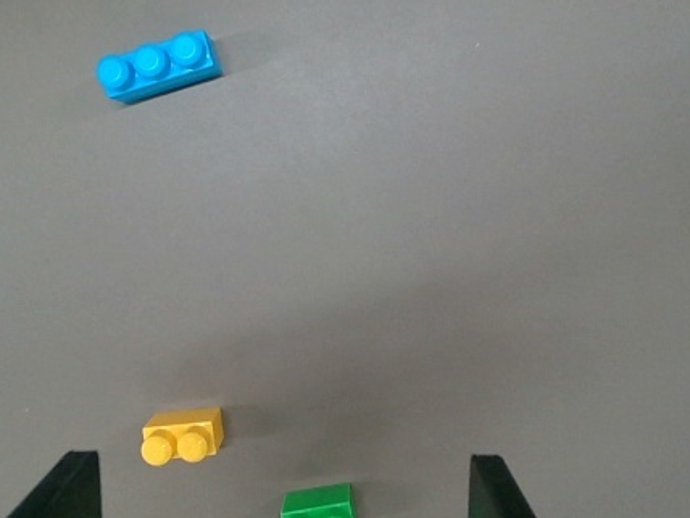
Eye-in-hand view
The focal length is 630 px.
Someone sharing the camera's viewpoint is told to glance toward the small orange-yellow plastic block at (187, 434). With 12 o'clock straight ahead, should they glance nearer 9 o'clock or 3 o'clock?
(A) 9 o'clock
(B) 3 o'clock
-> A
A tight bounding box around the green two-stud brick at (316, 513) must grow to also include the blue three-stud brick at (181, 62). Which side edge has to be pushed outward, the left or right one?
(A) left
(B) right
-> A
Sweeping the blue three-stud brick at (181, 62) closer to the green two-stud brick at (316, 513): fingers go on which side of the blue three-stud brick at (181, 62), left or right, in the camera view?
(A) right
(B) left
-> B
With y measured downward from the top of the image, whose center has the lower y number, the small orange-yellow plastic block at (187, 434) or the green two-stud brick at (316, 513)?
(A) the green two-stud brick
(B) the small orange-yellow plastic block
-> B
